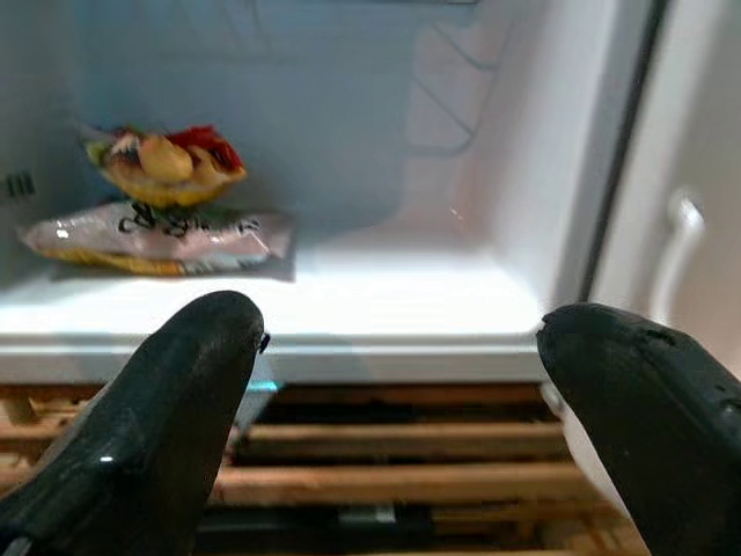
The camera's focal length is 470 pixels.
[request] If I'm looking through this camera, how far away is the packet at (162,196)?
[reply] 309mm.
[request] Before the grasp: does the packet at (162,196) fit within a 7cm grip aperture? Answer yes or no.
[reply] Yes.
